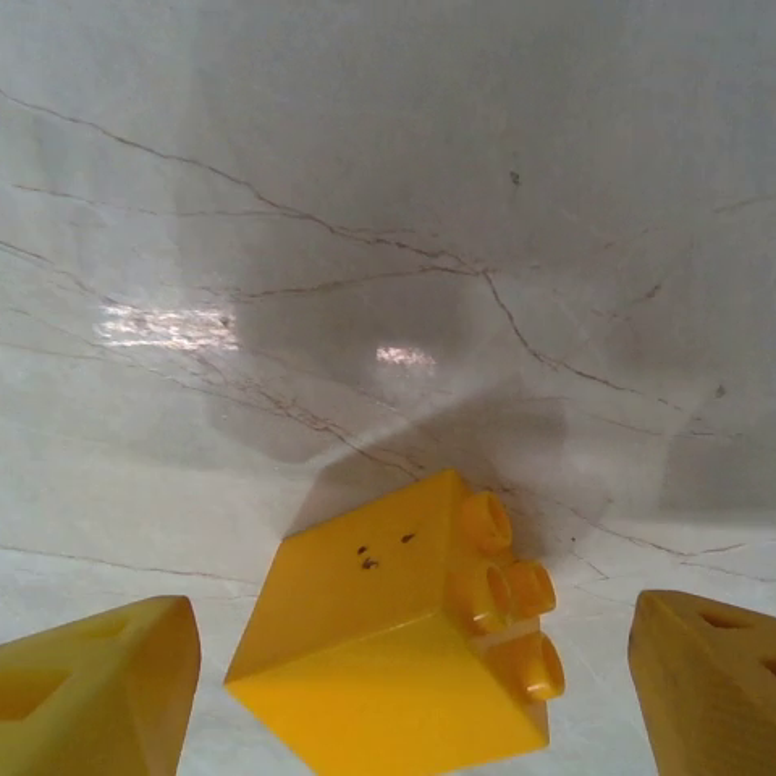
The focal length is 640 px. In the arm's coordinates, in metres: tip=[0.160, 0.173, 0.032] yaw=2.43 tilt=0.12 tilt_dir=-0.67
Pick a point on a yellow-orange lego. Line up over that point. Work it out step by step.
Yellow-orange lego: pixel (393, 655)
Spot straight below the gripper: (411, 629)
Error right in the image ≈ -0.002 m
Error up in the image ≈ 0.004 m
Image right, in the arm's axes = (cos(yaw), sin(yaw)) = (cos(2.43), sin(2.43)) = (-0.757, 0.653)
Image up, in the arm's axes = (-sin(yaw), cos(yaw)) = (-0.653, -0.757)
Move = error right * image right + error up * image up = -0.002 * (-0.757, 0.653) + 0.004 * (-0.653, -0.757) = (-0.001, -0.004) m
Target = tip + move = (0.160, 0.173) + (-0.001, -0.004) = (0.159, 0.169) m
Distance to move = sqrt((-0.001)^2 + (-0.004)^2) = 0.004 m
Already lined up (within 0.02 m)? 0.004 < 0.02, so yes
